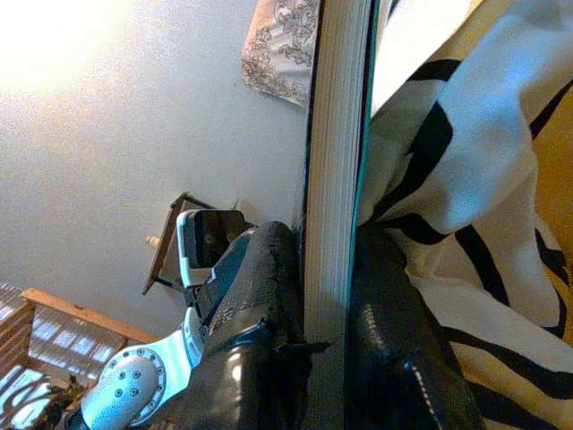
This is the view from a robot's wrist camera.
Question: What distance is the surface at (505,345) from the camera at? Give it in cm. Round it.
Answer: 10cm.

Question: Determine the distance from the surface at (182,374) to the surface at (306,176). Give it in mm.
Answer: 268mm.

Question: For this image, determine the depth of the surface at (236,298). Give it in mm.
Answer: 65mm.

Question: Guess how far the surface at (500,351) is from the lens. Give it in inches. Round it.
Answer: 4in.

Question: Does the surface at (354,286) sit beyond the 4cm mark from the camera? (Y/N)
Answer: Y.

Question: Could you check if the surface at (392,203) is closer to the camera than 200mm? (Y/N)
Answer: Y.

